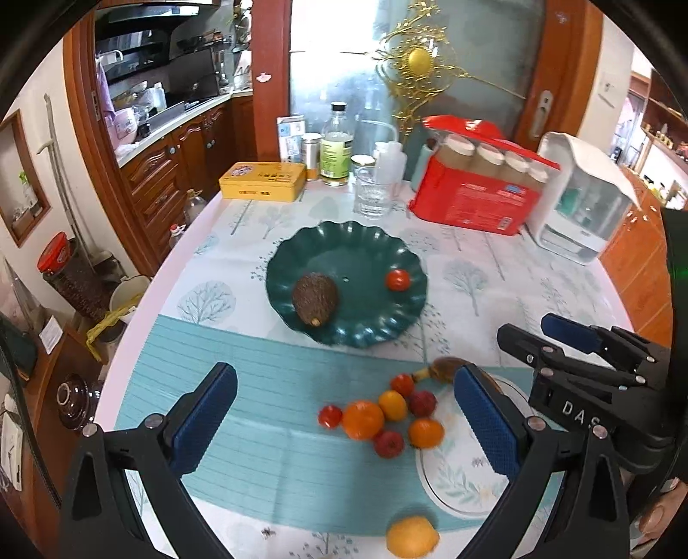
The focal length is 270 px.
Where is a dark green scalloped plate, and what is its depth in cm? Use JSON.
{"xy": [357, 255], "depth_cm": 44.4}
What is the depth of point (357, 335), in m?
0.34
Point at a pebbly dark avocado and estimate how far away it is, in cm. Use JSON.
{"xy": [314, 296], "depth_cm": 32.1}
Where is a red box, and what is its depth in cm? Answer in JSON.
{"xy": [450, 197], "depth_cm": 46.6}
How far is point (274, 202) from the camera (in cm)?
54.1
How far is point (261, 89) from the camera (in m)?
0.49
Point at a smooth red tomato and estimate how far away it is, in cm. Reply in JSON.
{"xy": [397, 278], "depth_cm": 38.7}
